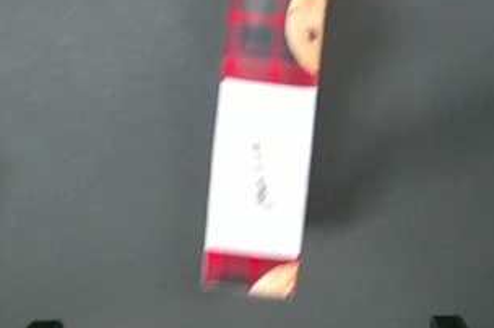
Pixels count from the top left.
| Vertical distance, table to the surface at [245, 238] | 8.3 cm |
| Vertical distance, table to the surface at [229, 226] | 8.3 cm |
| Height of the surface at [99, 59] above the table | 0.0 cm |
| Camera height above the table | 33.4 cm |
